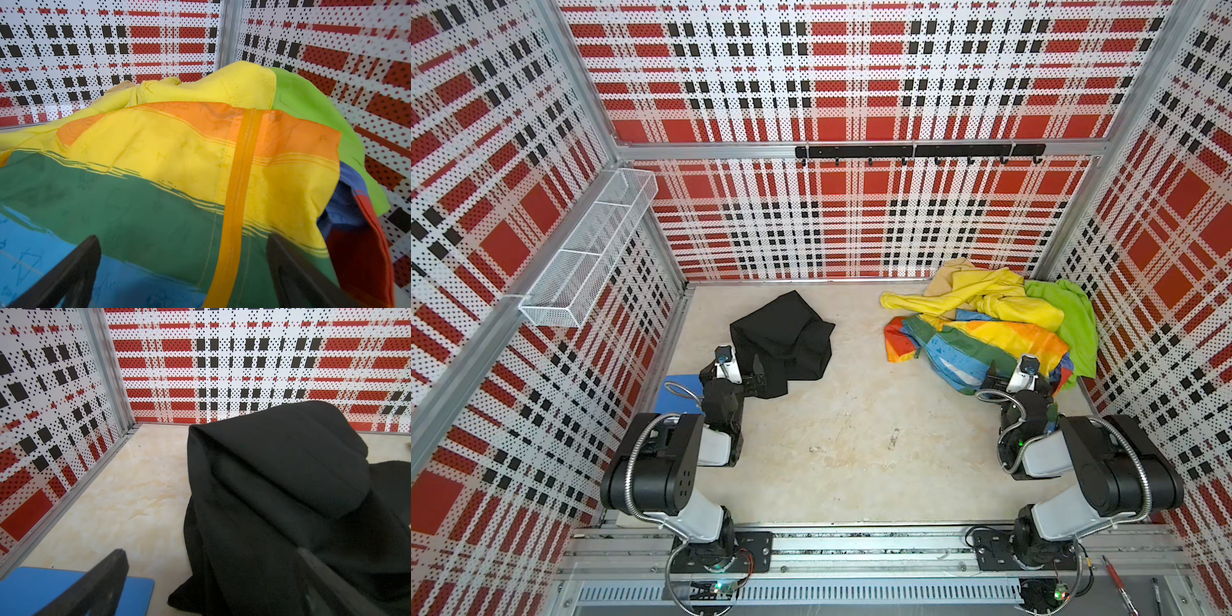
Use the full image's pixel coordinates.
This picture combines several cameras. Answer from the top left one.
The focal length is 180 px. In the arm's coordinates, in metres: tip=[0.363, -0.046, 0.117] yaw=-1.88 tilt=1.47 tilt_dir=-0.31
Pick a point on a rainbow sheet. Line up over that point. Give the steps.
Rainbow sheet: pixel (148, 210)
Going straight down, the gripper lands at: (182, 278)
Offset right in the picture ≈ -0.024 m
Offset up in the picture ≈ 0.030 m
Picture right, in the arm's axes = (cos(yaw), sin(yaw)) = (cos(-1.88), sin(-1.88)) = (-0.304, -0.953)
Picture up, in the arm's axes = (-sin(yaw), cos(yaw)) = (0.953, -0.304)
Move = offset right × picture right + offset up × picture up = -0.024 × (-0.304, -0.953) + 0.030 × (0.953, -0.304) = (0.036, 0.014) m
Goal = tip + move = (0.363, -0.046) + (0.036, 0.014) = (0.399, -0.032) m
Length of the move = √(0.036² + 0.014²) = 0.039 m
Lined up before the move (within 0.02 m)? 0.039 ≥ 0.02, so no
